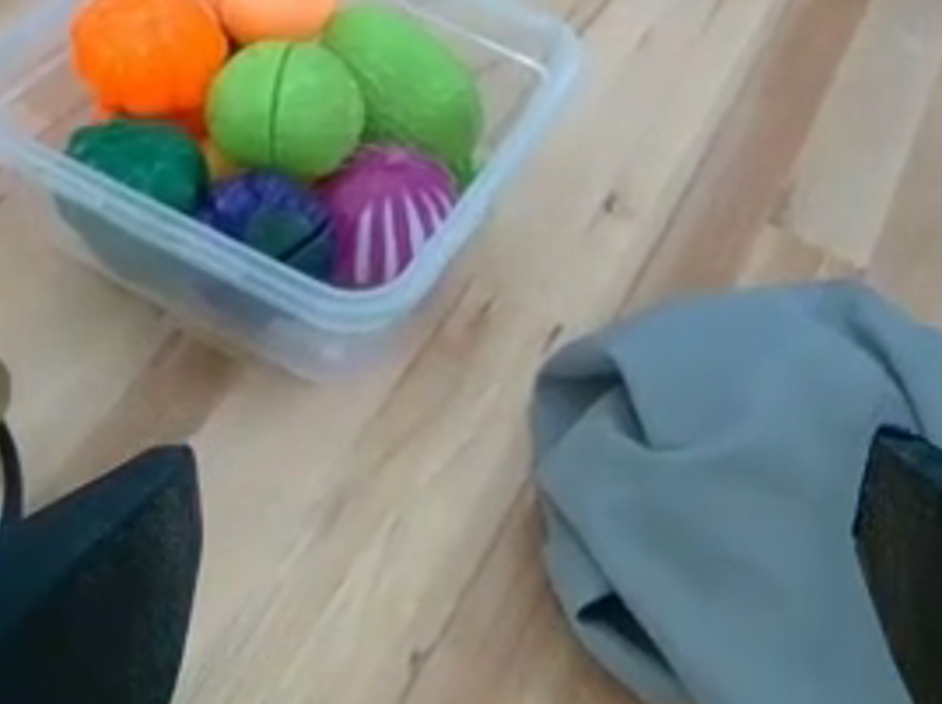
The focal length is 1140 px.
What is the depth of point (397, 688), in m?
0.318
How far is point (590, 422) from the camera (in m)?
0.346
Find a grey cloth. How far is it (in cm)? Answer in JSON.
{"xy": [712, 408], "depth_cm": 33.5}
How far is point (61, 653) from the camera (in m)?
0.076
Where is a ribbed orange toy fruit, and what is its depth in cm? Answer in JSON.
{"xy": [145, 29], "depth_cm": 37.5}
